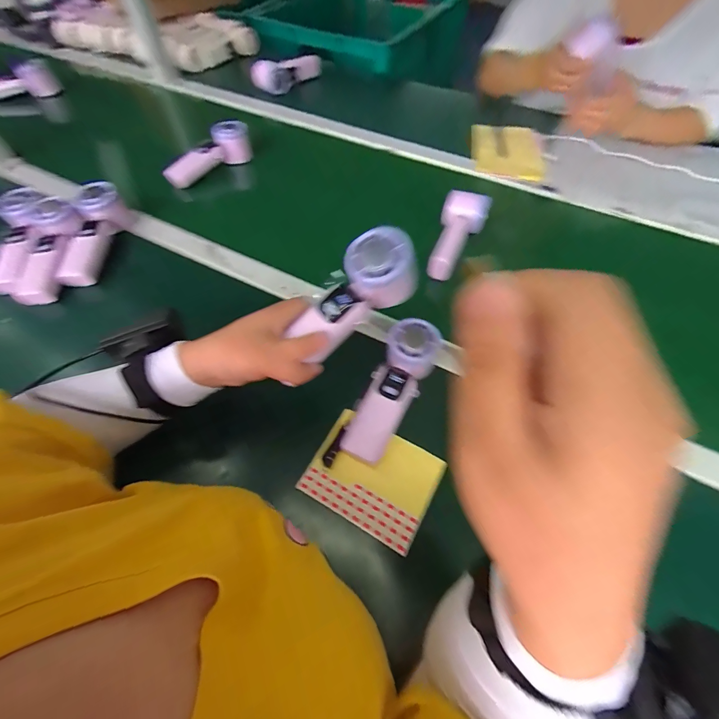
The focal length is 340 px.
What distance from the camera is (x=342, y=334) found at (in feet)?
1.019

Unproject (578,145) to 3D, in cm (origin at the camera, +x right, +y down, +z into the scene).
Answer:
(43.0, -42.0, 67.0)

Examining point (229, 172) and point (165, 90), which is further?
point (165, 90)

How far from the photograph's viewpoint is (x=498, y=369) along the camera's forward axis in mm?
104

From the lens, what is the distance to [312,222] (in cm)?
80.1

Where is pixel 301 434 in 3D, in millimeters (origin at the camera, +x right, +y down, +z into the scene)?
(-76, 98, 446)

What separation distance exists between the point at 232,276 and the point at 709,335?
89.5 cm

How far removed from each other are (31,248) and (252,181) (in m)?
0.389

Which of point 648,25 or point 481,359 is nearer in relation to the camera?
point 481,359

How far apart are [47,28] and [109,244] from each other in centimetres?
100.3

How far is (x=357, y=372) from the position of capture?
443mm

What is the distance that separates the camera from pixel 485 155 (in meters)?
0.688

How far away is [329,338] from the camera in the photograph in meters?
0.305

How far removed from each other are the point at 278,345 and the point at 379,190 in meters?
0.612

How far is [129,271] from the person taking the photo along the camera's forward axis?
0.503 meters

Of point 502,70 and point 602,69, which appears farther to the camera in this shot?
point 502,70

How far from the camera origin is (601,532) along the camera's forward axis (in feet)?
0.368

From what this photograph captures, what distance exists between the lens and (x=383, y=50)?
95.8 centimetres

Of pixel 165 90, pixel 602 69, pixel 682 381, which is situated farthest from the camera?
pixel 165 90

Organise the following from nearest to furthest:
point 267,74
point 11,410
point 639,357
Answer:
point 639,357
point 11,410
point 267,74

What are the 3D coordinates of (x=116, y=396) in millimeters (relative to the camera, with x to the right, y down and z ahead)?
(-213, 33, 300)

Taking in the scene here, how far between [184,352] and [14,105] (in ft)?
3.362

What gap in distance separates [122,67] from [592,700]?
1430 mm
